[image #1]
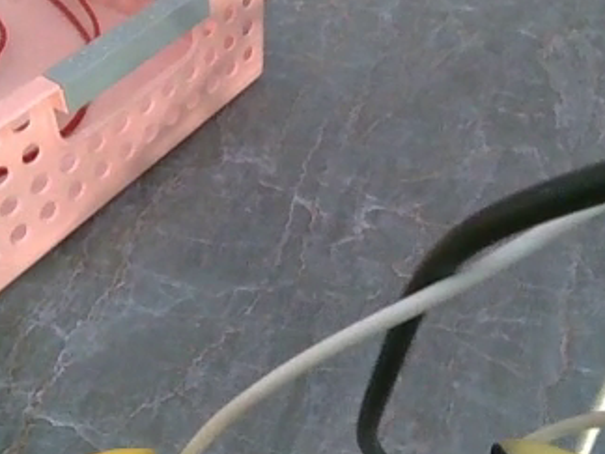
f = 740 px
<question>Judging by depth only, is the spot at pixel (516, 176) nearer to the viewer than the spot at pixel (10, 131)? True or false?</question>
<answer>False</answer>
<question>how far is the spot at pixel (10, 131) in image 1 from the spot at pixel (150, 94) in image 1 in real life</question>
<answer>7.3 cm</answer>
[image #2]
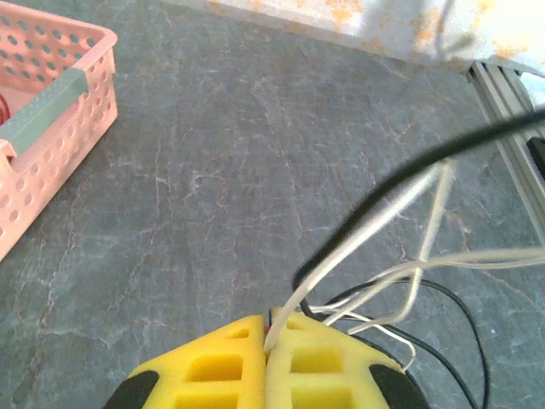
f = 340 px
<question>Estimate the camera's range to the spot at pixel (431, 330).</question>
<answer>24.4 cm</answer>
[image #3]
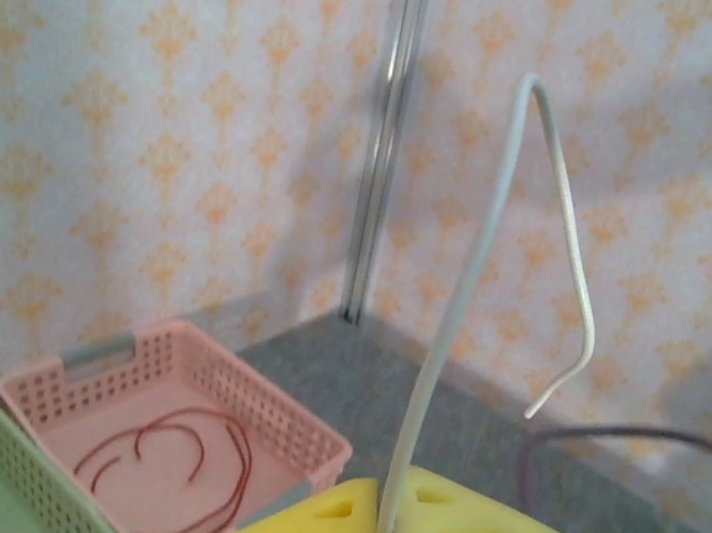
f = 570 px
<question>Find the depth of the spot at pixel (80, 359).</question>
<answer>61.6 cm</answer>
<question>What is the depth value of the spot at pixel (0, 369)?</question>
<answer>56.4 cm</answer>
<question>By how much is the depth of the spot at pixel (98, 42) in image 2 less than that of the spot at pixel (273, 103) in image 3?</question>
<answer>41.5 cm</answer>
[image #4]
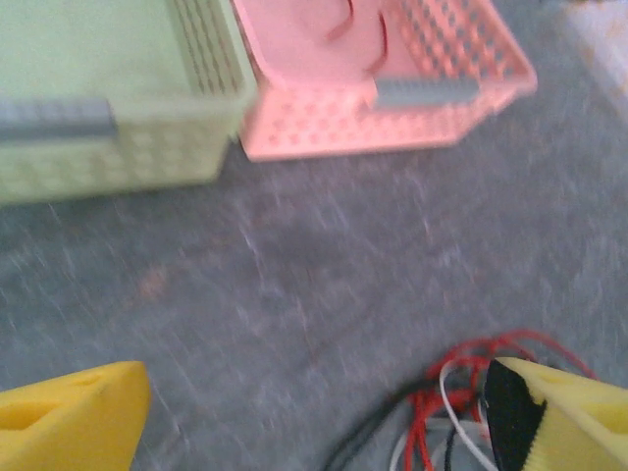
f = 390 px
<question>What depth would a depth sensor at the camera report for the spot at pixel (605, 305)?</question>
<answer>32.2 cm</answer>
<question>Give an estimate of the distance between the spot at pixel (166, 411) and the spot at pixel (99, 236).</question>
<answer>10.0 cm</answer>
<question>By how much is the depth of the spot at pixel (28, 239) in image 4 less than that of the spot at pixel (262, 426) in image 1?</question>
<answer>5.6 cm</answer>
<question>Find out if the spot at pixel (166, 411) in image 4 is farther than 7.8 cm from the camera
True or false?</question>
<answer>True</answer>
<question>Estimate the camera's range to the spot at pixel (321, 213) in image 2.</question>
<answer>29.8 cm</answer>
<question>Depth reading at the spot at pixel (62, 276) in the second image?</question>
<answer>22.4 cm</answer>
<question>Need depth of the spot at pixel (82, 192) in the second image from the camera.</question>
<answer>27.0 cm</answer>
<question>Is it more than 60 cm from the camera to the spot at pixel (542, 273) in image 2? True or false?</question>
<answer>False</answer>
